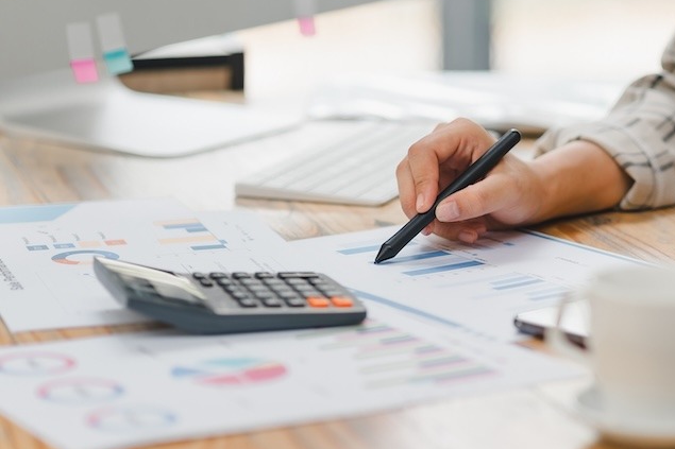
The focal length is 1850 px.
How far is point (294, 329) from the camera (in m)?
1.112
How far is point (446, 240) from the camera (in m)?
1.343
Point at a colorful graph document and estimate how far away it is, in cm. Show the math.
Position in the image: (458, 276)
Edge pixels: (292, 251), (630, 260)
Span in the image = sqrt((630 - 292)**2 + (260 - 251)**2) = 338 px
Real span ~ 22.9 cm
Distance = focal length * real span / span in the image = 1850 * 22.9 / 338 = 125.3 cm
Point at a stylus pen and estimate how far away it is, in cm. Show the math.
Position in the image: (453, 187)
Edge pixels: (374, 262), (518, 132)
Span in the image = sqrt((518 - 374)**2 + (262 - 132)**2) = 194 px
Real span ~ 14.1 cm
Distance = focal length * real span / span in the image = 1850 * 14.1 / 194 = 134.5 cm
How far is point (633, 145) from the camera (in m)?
1.498
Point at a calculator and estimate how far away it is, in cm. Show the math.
Position in the image: (231, 297)
Edge pixels: (97, 278), (365, 310)
Span in the image = sqrt((365 - 97)**2 + (310 - 278)**2) = 270 px
Real span ~ 16.4 cm
Distance = focal length * real span / span in the image = 1850 * 16.4 / 270 = 112.4 cm
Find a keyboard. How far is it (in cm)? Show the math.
Position in the image: (340, 167)
Edge pixels: (236, 194), (429, 131)
Span in the image = sqrt((429 - 236)**2 + (194 - 131)**2) = 203 px
Real span ~ 17.2 cm
Distance = focal length * real span / span in the image = 1850 * 17.2 / 203 = 156.7 cm
